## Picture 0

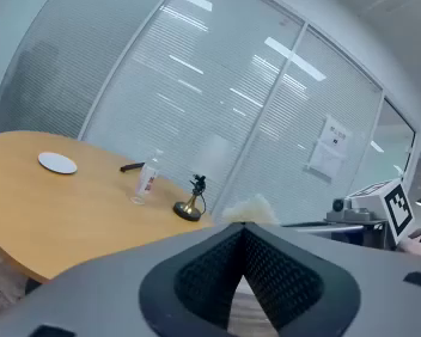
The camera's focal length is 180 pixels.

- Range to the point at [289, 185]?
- around 1346 mm
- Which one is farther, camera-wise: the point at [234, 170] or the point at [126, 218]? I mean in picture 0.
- the point at [234, 170]
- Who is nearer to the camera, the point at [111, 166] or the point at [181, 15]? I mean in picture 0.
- the point at [111, 166]
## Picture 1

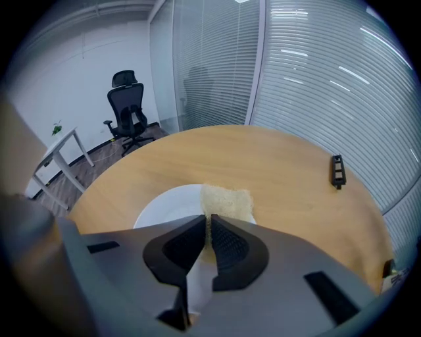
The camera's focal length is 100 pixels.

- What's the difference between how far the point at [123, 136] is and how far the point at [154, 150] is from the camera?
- around 882 mm
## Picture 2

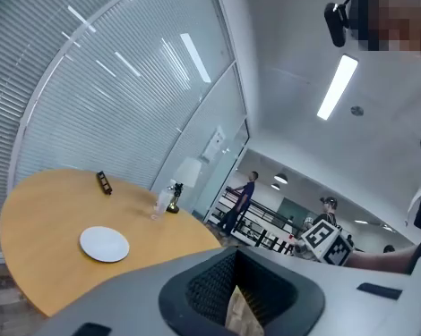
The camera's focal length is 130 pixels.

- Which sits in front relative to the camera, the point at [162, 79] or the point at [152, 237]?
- the point at [152, 237]
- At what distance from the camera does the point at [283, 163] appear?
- around 2922 mm
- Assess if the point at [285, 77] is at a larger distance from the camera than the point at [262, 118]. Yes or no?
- no
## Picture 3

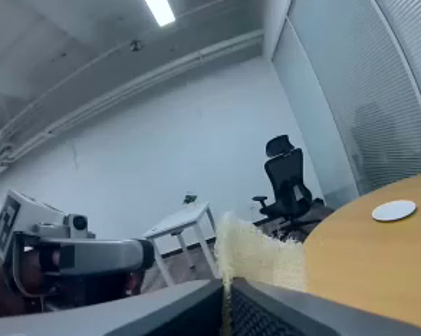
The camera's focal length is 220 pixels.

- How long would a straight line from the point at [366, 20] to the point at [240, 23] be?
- around 2435 mm
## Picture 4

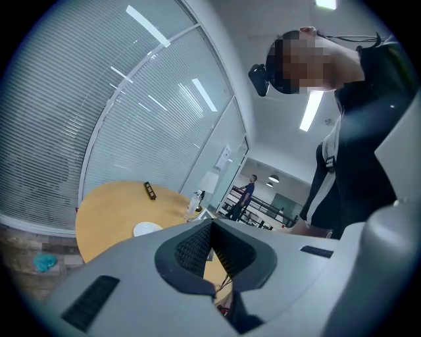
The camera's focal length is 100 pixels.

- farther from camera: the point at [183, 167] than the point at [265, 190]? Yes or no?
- no
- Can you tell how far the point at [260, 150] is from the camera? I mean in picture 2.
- around 3174 mm
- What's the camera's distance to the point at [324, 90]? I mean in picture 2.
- around 1494 mm
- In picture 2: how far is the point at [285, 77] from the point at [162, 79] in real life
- around 1934 mm
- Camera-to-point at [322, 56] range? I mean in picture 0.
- around 1147 mm
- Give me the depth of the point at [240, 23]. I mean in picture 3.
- around 2972 mm
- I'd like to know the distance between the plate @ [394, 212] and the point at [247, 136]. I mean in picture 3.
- around 2784 mm
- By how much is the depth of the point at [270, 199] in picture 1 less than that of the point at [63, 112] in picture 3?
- 3435 mm
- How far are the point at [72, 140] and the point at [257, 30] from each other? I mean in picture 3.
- around 3775 mm
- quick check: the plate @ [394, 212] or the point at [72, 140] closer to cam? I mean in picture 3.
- the plate @ [394, 212]
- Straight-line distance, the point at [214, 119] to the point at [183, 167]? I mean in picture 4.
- around 767 mm
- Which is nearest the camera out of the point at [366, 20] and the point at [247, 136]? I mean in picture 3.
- the point at [366, 20]
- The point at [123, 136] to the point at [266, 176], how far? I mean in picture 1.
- around 1731 mm
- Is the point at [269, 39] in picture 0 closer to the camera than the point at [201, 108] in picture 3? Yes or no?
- yes
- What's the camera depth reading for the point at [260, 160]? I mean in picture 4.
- around 2995 mm
